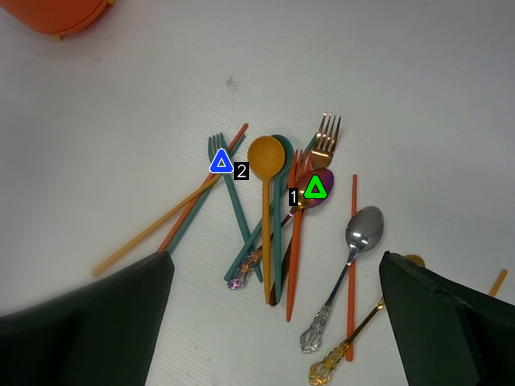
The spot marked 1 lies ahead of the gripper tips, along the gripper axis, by 7 inches.
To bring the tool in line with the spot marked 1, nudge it right.
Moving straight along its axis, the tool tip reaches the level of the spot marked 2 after 8 inches.
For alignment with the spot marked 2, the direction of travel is left.
